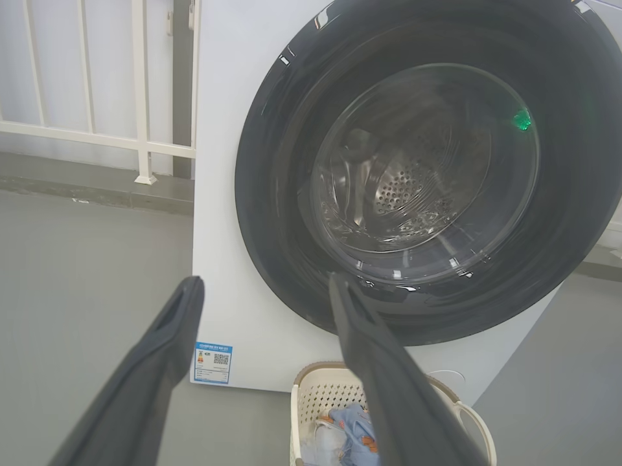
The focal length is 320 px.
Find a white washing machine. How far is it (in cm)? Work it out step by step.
Location: (415, 138)
Edge pixels: (195, 193), (615, 204)
Apparent span = √((615 − 195)² + (204 − 193)²) = 420 px
Physical span ≈ 51.4 cm
Distance = focal length × physical span ÷ apparent span = 320 × 51.4 ÷ 420 = 39.2 cm
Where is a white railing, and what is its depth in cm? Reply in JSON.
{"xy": [144, 146], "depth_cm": 113.0}
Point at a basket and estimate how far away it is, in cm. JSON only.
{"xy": [326, 389], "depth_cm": 55.8}
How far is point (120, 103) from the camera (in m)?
1.079
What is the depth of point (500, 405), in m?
0.677
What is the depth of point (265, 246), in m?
0.416
